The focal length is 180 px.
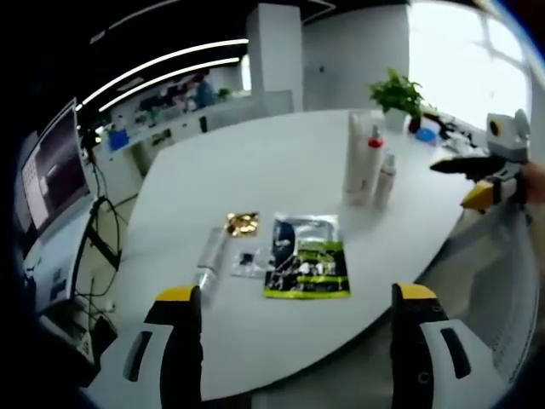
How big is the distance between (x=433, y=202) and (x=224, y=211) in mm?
498

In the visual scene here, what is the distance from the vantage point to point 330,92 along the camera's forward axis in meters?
2.559

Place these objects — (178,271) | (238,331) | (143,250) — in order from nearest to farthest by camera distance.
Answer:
(238,331) < (178,271) < (143,250)

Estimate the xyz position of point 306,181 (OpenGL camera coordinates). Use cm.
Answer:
(4.3, 6.9, -43.4)

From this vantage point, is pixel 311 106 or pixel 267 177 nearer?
pixel 267 177

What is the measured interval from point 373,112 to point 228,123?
3.773 ft

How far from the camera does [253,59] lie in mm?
2013

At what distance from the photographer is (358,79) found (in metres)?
2.046

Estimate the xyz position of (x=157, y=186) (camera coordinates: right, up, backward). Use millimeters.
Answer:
(-443, 79, -489)

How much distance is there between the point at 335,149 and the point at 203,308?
0.584m

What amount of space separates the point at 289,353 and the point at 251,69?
10.444ft

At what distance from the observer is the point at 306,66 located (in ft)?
8.425

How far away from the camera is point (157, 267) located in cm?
25.2

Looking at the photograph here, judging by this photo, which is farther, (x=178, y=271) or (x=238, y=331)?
(x=178, y=271)

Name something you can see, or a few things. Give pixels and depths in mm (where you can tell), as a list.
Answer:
- smaller white spray bottle [386, 179]: 295 mm
- tall white tube [355, 153]: 281 mm
- potted plant [396, 92]: 742 mm
- clear tube [210, 256]
- small clear packet [249, 262]
- dark blue sachet [288, 234]: 302 mm

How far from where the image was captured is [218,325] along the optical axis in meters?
0.186

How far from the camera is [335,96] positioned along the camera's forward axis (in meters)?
2.549

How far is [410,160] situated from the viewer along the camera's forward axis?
20.66 inches
